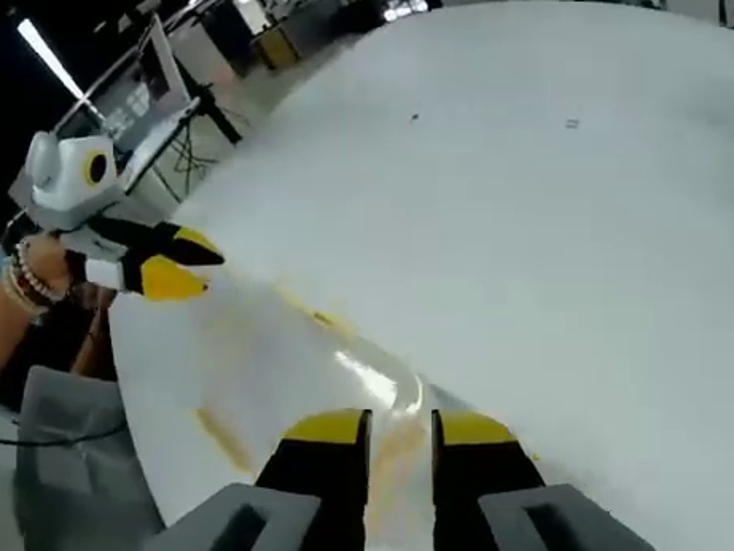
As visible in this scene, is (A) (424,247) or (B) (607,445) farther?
(A) (424,247)

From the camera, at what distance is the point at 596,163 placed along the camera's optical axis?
0.827ft

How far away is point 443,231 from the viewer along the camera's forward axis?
29.4cm

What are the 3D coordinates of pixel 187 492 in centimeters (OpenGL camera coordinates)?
(-18.9, -22.4, -25.7)

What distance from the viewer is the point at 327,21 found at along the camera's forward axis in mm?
3992

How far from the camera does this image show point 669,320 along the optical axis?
15.8cm

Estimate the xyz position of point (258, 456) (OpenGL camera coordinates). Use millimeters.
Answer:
(-96, -156, -252)

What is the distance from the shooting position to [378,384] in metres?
0.243

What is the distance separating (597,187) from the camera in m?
0.239

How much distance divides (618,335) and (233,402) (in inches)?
13.04

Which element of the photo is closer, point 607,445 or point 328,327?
point 607,445

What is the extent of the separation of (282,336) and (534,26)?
28.11 inches

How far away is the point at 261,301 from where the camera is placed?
355 mm

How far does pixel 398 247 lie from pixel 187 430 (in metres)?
0.300

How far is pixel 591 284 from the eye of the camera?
203mm

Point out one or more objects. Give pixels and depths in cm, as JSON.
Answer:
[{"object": "container", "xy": [292, 368], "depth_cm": 28.8}]

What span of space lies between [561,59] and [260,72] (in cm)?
534.2

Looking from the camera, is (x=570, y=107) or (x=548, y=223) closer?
(x=548, y=223)
